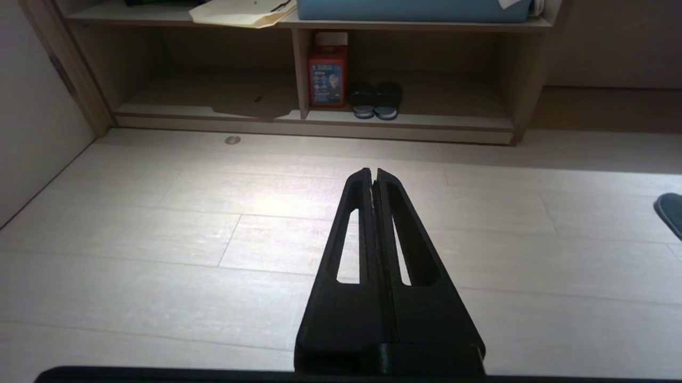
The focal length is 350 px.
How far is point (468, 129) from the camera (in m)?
1.280
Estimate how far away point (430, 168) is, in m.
1.214
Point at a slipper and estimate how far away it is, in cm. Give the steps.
Pixel: (360, 96)
Opposite edges: (348, 100), (375, 100)
Span in pixels = 375 − 348 = 27 px
Real span ≈ 10.8 cm
Distance = focal length × real span / span in pixels = 350 × 10.8 / 27 = 140.0 cm
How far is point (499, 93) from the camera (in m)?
1.439
